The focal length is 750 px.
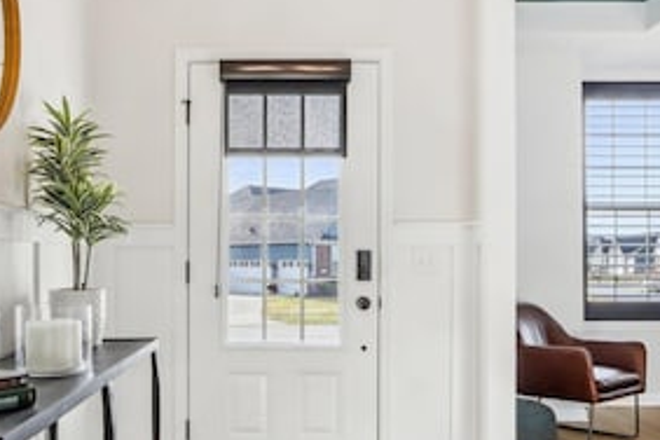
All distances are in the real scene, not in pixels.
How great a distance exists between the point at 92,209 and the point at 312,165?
1.22m

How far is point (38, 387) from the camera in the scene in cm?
172

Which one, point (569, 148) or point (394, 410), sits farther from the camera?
point (569, 148)

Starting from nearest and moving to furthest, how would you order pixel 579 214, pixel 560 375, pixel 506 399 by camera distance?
1. pixel 506 399
2. pixel 560 375
3. pixel 579 214

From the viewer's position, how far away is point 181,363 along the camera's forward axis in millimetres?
3471

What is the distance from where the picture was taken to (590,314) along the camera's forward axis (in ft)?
18.1

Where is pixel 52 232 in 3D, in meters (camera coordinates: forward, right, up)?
(2.84, -1.07, -0.05)

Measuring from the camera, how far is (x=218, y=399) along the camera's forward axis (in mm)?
3494

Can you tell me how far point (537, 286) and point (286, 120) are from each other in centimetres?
257

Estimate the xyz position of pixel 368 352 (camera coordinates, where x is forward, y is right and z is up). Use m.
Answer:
(3.53, 0.18, -0.63)

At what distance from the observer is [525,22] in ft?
16.0

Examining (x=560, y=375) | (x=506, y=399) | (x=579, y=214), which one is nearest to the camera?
(x=506, y=399)

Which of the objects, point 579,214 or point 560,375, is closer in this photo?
point 560,375

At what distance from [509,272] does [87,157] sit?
1868 mm

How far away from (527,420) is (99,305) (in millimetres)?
2606

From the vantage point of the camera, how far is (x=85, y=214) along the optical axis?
8.58 feet

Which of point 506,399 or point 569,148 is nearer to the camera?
point 506,399

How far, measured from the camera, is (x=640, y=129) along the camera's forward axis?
569 centimetres

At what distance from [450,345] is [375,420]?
0.50m

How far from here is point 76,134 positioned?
2.63 metres

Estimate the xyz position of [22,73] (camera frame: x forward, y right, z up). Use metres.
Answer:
(2.57, -1.07, 0.51)

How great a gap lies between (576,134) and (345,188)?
8.04 ft

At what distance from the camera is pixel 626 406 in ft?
18.0
